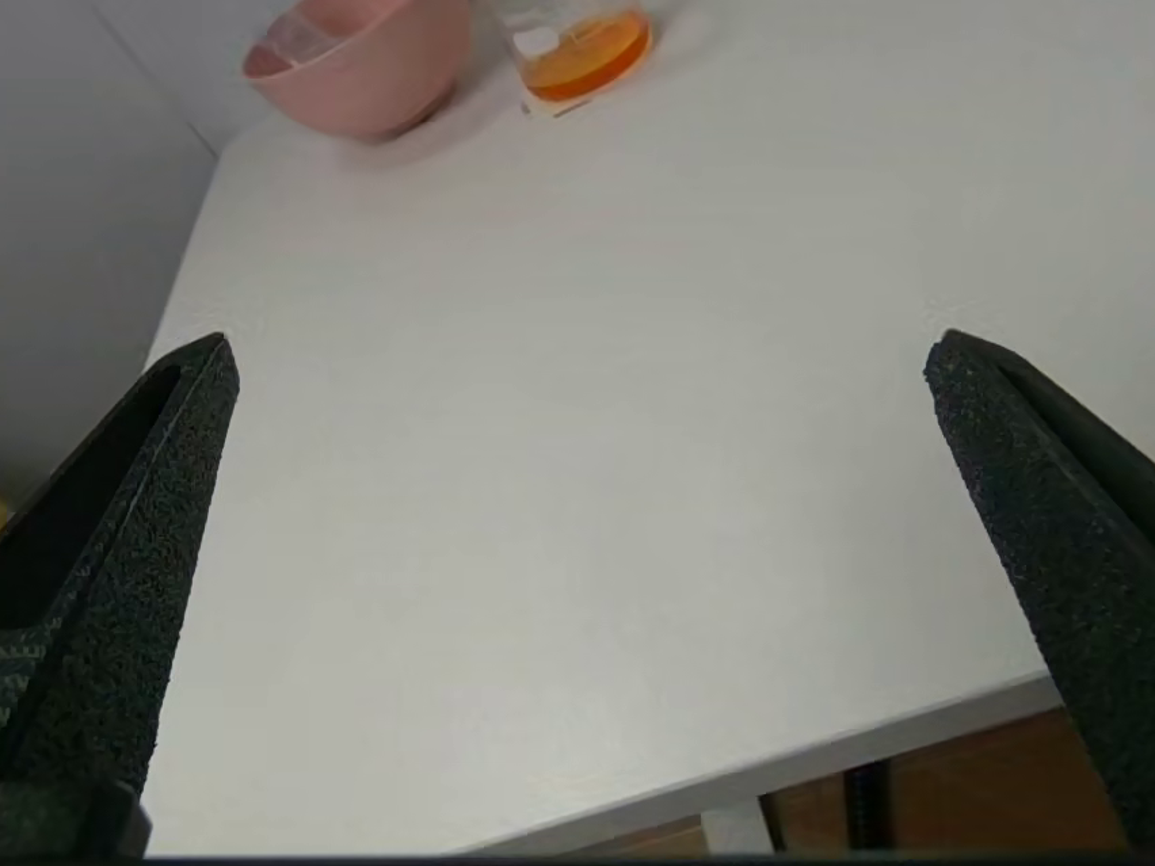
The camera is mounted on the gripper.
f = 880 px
the little yellow liquid how wide
In centimeters, please. 3.6 cm
What's your best estimate of how long the little yellow liquid is, in centimeters? 7.0 cm
